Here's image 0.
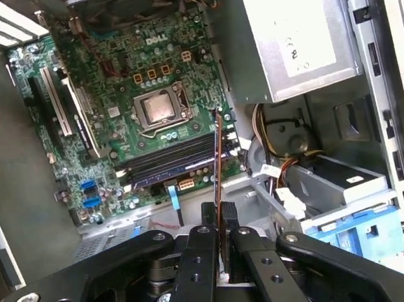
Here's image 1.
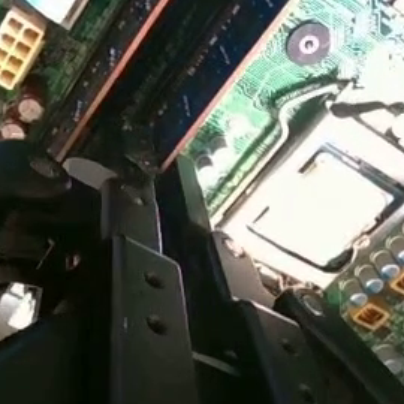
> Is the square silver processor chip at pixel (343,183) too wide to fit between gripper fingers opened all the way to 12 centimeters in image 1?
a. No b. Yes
a
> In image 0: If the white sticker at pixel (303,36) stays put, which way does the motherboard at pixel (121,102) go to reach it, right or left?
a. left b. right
b
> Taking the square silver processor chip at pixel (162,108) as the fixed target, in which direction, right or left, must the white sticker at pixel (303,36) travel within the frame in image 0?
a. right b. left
b
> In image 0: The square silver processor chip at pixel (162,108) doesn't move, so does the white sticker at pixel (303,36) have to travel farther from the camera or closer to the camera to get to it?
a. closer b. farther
b
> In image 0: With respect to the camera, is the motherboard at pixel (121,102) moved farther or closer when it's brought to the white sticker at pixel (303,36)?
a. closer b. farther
a
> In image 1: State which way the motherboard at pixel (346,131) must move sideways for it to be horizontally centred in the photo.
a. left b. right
a
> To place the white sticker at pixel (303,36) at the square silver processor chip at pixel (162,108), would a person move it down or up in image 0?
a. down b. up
a
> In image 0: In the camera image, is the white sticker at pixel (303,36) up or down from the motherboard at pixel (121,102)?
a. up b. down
a
